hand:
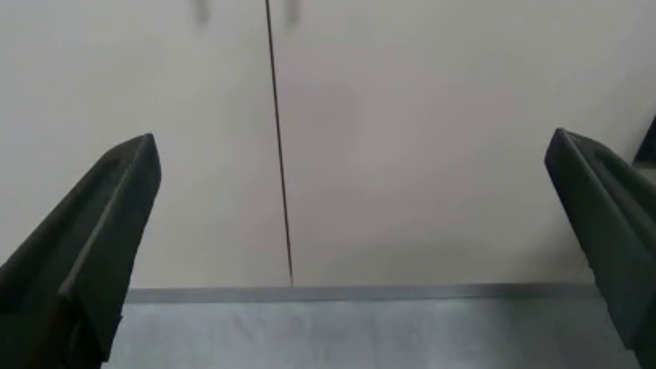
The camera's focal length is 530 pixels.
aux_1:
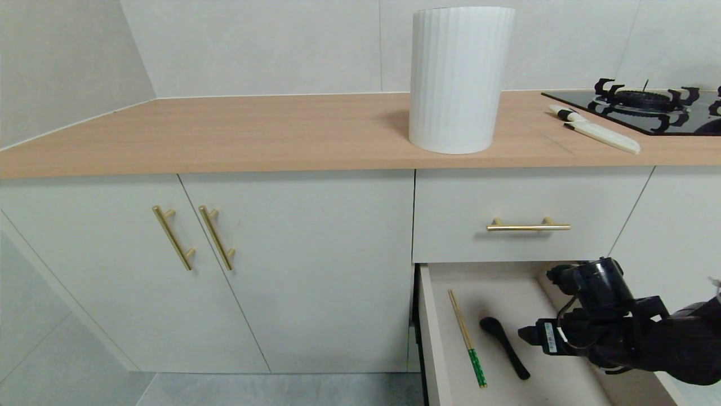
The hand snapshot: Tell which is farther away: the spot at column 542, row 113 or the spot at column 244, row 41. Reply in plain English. Of the spot at column 542, row 113 and the spot at column 244, row 41, the more distant from the viewpoint is the spot at column 542, row 113.
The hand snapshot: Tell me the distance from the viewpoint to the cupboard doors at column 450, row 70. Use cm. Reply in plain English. Looking through the camera, the cupboard doors at column 450, row 70 is about 53 centimeters away.
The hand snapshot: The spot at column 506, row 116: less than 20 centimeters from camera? Nope
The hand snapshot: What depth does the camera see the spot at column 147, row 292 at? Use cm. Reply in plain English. The z-distance from the camera to the spot at column 147, row 292 is 88 centimeters.
